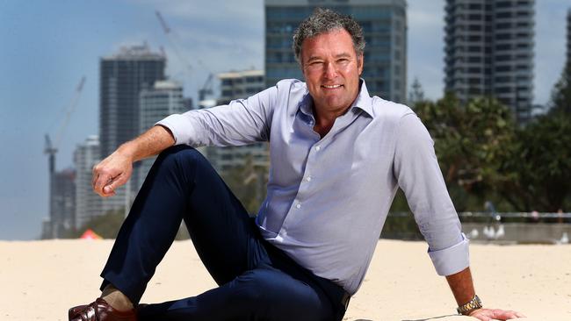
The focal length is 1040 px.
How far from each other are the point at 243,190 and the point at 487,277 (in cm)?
5973

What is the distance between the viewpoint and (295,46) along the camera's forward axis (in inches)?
161

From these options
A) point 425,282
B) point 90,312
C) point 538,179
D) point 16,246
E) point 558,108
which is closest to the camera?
point 90,312

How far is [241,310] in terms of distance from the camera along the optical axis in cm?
388

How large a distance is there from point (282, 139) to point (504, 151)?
36599 millimetres

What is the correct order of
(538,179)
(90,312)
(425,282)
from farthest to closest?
(538,179), (425,282), (90,312)

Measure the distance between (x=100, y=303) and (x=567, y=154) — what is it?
36509mm

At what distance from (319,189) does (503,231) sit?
22202 mm

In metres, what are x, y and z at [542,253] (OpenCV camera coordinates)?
(2.51, 0.91, 10.14)

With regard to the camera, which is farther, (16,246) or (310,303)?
(16,246)

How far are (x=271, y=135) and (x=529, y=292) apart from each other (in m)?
3.57

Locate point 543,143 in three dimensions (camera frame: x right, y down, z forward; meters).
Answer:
(9.81, -0.65, 39.53)

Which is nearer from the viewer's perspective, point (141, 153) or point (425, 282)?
point (141, 153)

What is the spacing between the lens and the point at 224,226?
3963 millimetres

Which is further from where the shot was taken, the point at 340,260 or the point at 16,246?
the point at 16,246

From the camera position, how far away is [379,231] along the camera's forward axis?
13.3 ft

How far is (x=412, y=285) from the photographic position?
7.78 meters

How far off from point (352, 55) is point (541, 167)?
35.8 m

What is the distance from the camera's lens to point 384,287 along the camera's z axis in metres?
7.65

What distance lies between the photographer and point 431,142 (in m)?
3.99

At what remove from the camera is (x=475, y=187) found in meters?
39.7

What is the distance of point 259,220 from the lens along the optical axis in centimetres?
415

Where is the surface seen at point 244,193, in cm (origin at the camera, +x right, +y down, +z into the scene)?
(-264, 213, 6719)
